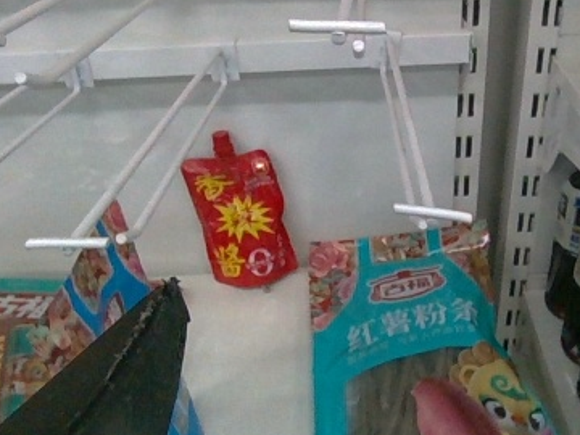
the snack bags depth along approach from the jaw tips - 0.276m
